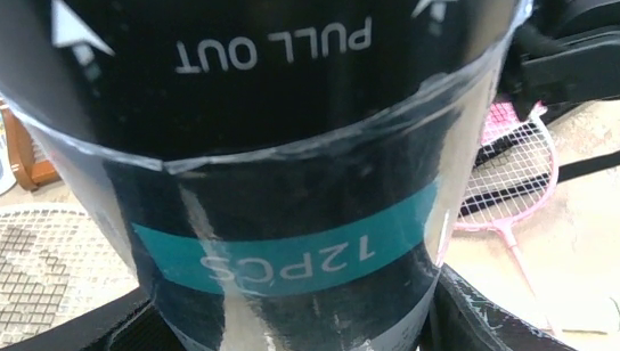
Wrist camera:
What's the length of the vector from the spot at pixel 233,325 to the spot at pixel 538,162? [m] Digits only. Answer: 0.494
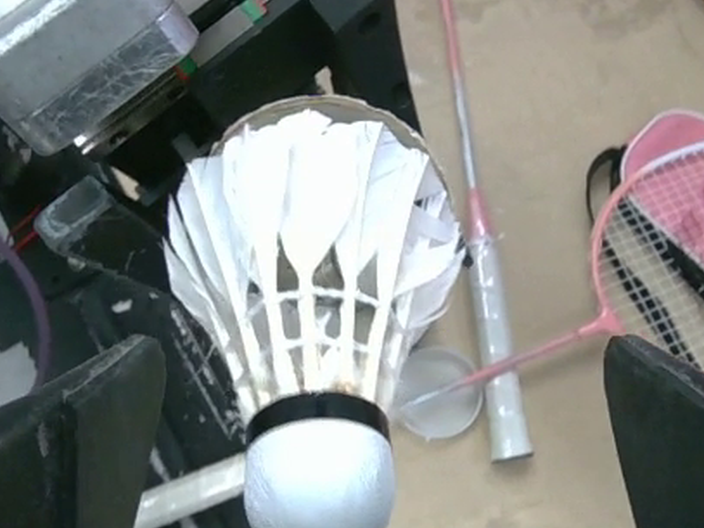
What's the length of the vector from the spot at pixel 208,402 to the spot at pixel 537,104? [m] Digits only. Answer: 0.354
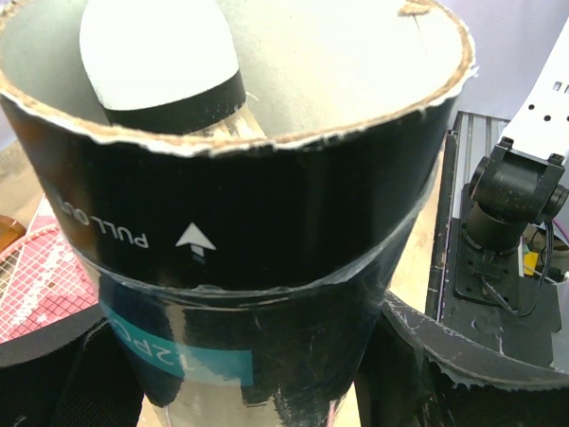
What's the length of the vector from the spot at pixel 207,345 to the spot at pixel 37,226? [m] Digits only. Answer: 0.539
